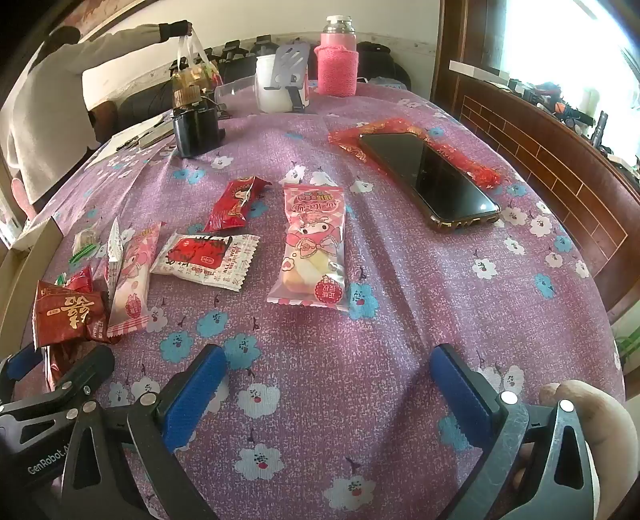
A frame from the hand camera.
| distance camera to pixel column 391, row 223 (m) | 0.17 |
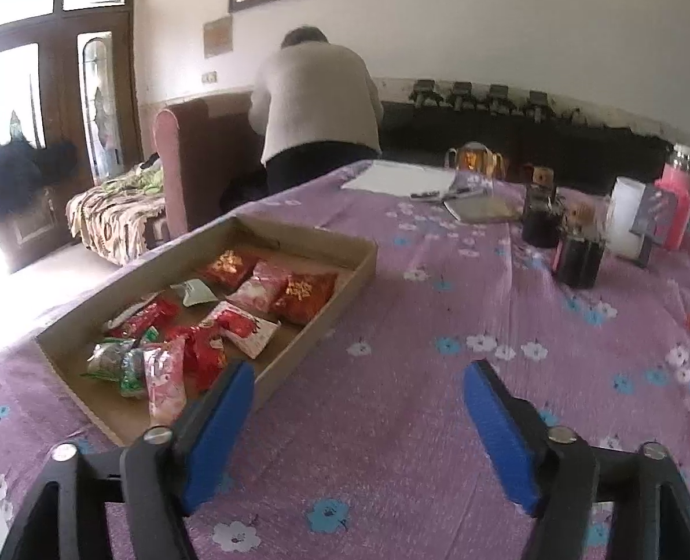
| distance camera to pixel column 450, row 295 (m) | 0.34 |
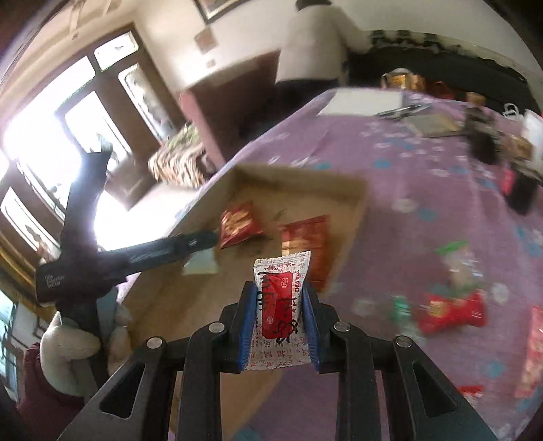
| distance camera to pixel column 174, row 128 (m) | 2.59 |
